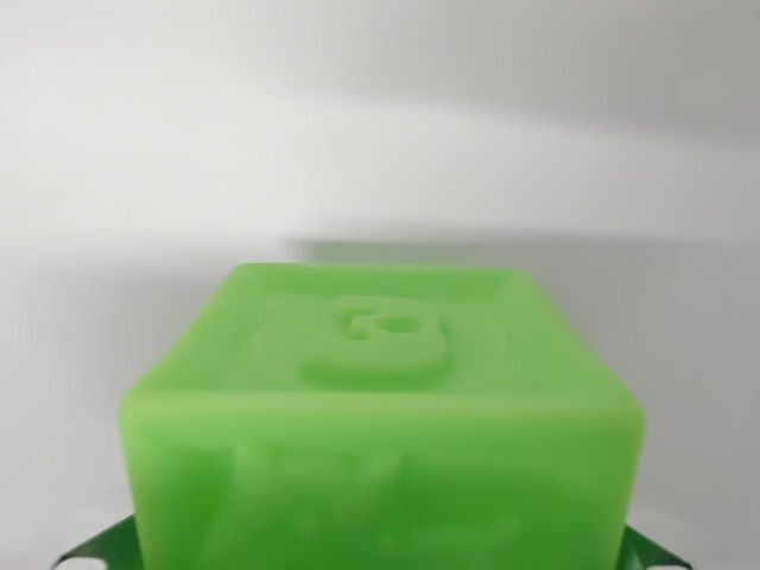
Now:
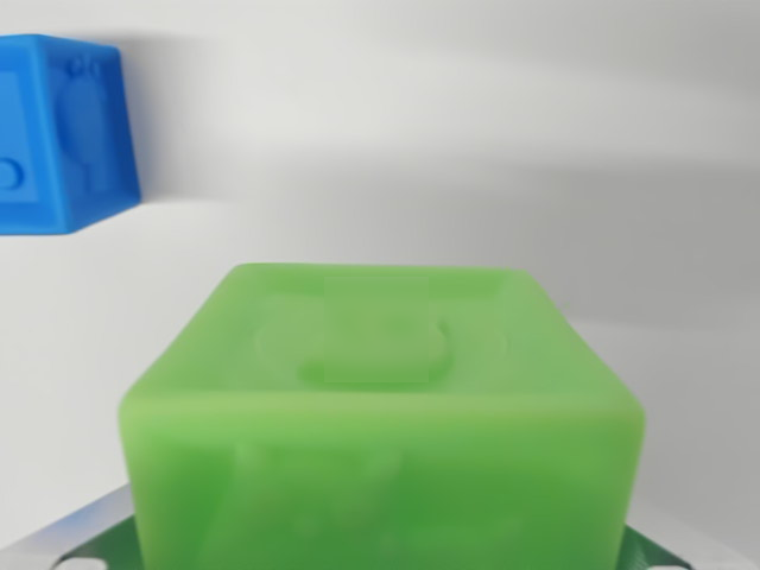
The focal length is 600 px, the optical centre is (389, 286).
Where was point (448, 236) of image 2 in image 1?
[303, 249]
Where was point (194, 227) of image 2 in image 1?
out of view
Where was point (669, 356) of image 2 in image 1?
[696, 457]
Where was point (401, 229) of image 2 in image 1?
[218, 235]
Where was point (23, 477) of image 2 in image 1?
out of view
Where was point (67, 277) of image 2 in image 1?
out of view
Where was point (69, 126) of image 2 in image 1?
out of view
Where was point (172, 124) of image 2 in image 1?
out of view
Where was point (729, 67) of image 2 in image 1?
out of view
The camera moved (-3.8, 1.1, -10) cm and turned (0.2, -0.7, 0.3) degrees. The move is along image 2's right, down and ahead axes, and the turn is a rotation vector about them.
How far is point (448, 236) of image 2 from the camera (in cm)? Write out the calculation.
Same point in image 1: (303, 249)
Lens distortion: small
Corrected for the turn = (303, 249) rotated by (-0.2, 0.7, -0.3) degrees = (310, 252)
Parallax in x = 310 - 448 = -138 px
Pixels from centre = 310 - 389 = -79 px
Depth = (focal length × move right - pixels from centre × move ahead) / parallax = (600 × (-3.8) - (-79) × (-10)) / (-138) = (-2280 - 790) / (-138) = -3070 / (-138) = 22.2 cm
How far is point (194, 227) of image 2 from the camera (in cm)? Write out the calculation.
Same point in image 1: out of view, so can't triangulate
Depth by eye ≈ 22.4 cm
